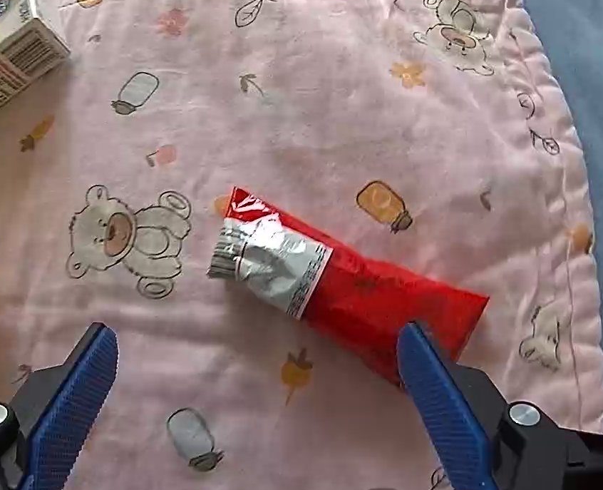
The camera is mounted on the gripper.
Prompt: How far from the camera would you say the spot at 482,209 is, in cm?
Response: 17.4 cm

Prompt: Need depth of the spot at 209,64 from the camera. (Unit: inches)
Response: 7.7 in

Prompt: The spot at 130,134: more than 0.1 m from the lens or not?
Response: yep

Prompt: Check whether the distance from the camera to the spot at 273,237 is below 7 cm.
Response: nope

